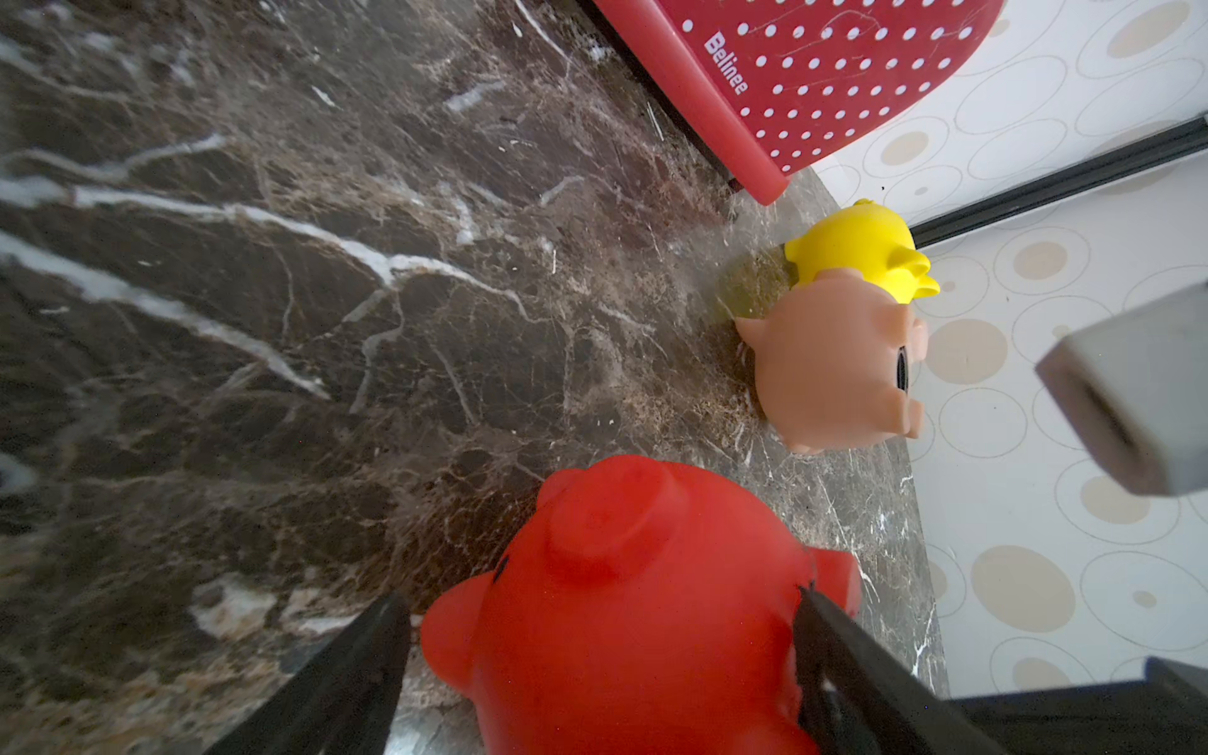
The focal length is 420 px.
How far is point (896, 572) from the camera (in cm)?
51.1
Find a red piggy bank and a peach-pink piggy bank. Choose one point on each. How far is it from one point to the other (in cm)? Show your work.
Red piggy bank: at (618, 646), depth ≈ 8.6 cm
Peach-pink piggy bank: at (837, 341), depth ≈ 26.8 cm
Offset in the image plane ≈ 16.4 cm
Depth offset = 26.8 - 8.6 = 18.2 cm
Straight-line distance = √(offset in the image plane² + depth offset²) = √(16.4² + 18.2²) = 24.5 cm
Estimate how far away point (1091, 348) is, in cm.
9.1
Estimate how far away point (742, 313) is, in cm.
34.8
